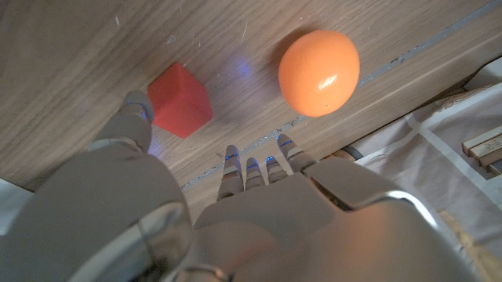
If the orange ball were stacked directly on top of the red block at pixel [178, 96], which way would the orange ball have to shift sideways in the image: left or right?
left
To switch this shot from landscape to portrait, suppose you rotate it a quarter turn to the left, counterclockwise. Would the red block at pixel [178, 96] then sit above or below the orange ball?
below
